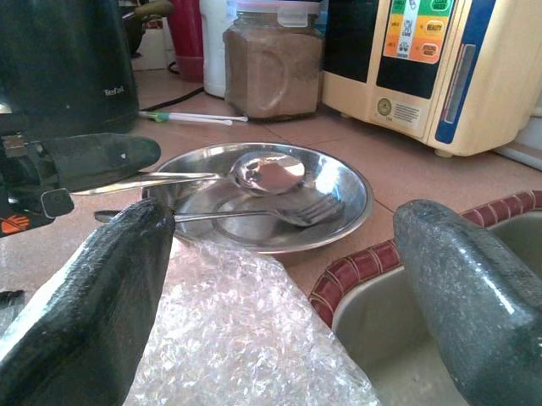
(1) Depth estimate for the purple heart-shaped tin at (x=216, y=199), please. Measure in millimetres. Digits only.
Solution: Not in frame.
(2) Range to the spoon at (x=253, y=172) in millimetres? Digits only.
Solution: 284
